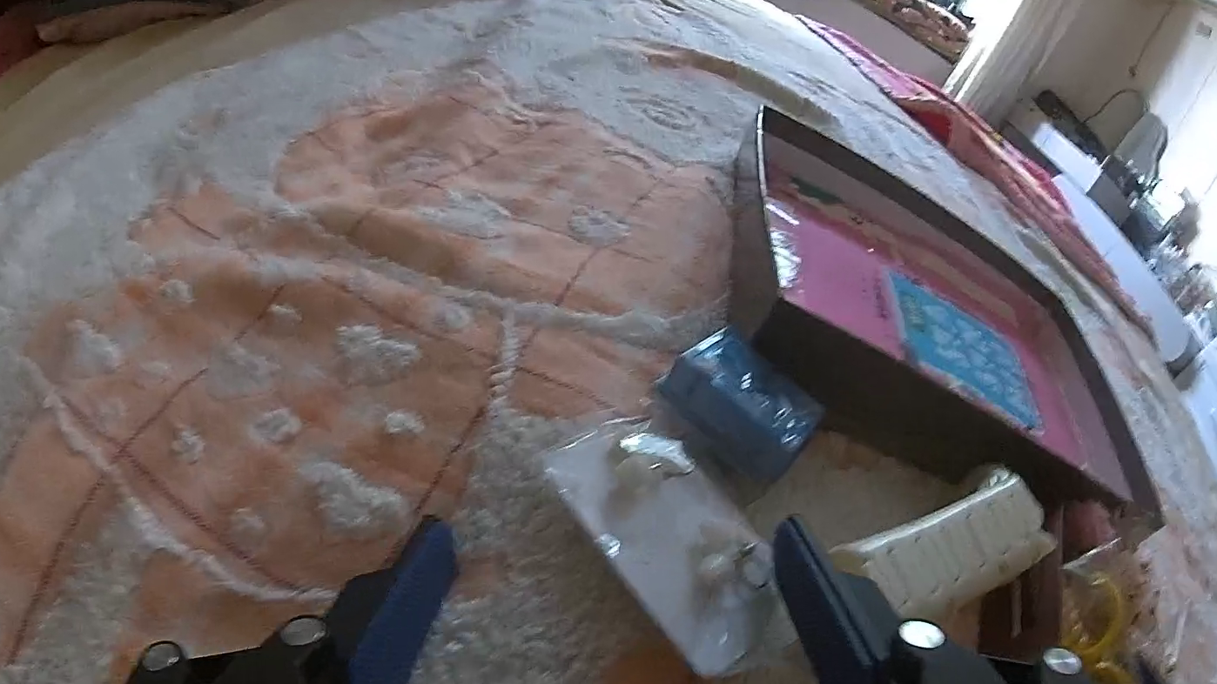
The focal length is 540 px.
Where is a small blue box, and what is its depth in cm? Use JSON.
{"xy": [742, 405], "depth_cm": 13.9}
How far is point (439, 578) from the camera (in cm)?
9.9
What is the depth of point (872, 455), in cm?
17.9
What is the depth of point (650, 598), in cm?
10.7
